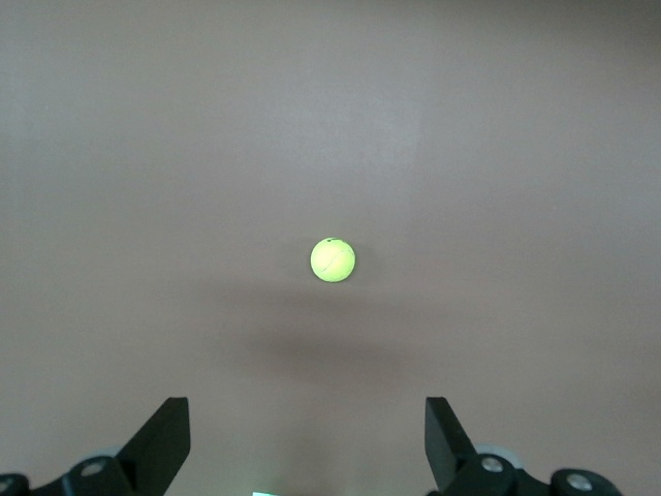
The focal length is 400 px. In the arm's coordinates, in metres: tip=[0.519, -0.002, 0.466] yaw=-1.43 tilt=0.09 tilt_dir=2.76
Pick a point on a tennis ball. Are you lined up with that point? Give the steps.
Tennis ball: at (334, 257)
Spot straight below the gripper: (340, 246)
Gap right in the picture: about -0.009 m
Gap up in the picture: about -0.017 m
Picture right, in the arm's axes = (cos(yaw), sin(yaw)) = (cos(-1.43), sin(-1.43)) = (0.140, -0.990)
Picture up, in the arm's axes = (-sin(yaw), cos(yaw)) = (0.990, 0.140)
Move = gap right * picture right + gap up * picture up = -0.009 * (0.140, -0.990) + (-0.017) * (0.990, 0.140) = (-0.018, 0.007) m
New position = tip + move = (0.519, -0.002) + (-0.018, 0.007) = (0.501, 0.005) m
Distance to move = sqrt((-0.018)^2 + 0.007^2) = 0.019 m
Lined up (within 0.02 m)? 0.019 < 0.02, so yes
